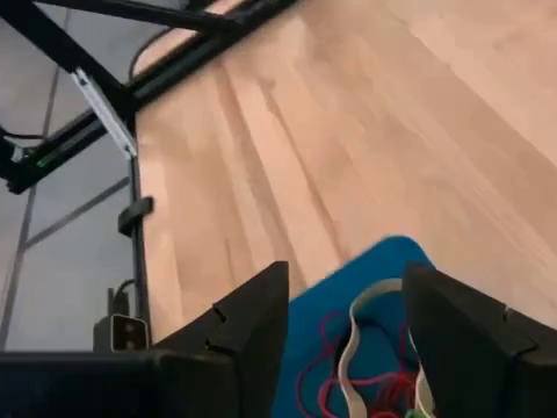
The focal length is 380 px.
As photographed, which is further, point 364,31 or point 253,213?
point 364,31

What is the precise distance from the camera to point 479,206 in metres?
0.305

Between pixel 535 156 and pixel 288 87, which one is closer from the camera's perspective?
pixel 535 156

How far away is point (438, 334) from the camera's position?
3.14 inches

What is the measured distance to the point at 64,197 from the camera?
7.775ft

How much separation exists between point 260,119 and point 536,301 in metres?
0.374

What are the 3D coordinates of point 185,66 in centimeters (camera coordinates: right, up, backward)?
(-15.4, 23.7, -63.9)

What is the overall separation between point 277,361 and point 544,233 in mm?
273

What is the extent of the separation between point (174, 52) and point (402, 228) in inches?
20.84

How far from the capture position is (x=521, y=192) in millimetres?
292

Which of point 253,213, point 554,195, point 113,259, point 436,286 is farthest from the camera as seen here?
point 113,259

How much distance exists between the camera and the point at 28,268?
2168mm

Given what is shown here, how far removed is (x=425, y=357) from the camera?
0.284 ft

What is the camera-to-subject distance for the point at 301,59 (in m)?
0.521

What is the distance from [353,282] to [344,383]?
72 mm

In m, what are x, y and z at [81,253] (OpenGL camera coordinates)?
(-1.007, -0.231, -2.004)

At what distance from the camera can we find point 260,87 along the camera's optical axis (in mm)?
534
